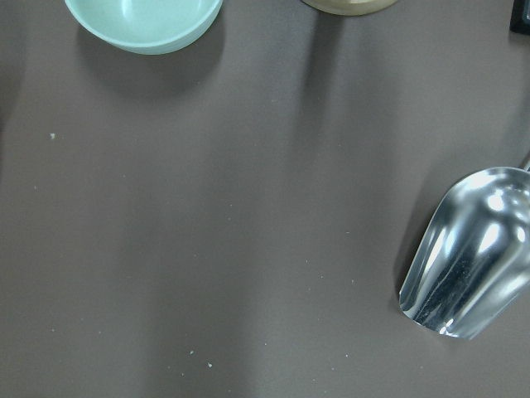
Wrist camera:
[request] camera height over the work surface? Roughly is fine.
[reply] approximately 34 centimetres
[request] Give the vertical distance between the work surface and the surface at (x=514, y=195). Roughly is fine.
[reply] approximately 4 centimetres
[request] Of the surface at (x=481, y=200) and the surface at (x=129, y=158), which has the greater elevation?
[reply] the surface at (x=481, y=200)
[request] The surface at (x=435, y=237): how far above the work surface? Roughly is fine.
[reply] approximately 2 centimetres
